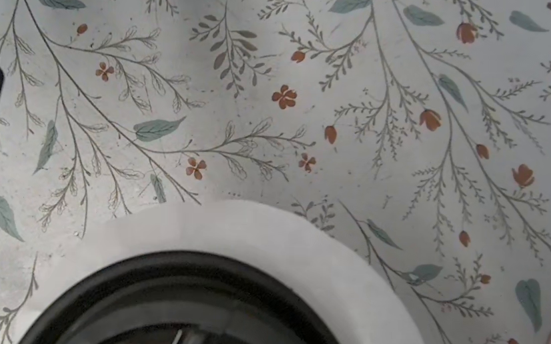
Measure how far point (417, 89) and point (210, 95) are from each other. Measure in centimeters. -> approx. 15.3 cm
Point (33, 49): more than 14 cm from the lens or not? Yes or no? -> yes
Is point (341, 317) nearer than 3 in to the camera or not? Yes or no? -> no
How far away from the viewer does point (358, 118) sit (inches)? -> approx. 13.4 in
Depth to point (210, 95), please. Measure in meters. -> approx. 0.311 m
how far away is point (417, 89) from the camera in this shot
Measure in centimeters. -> approx. 35.9 cm
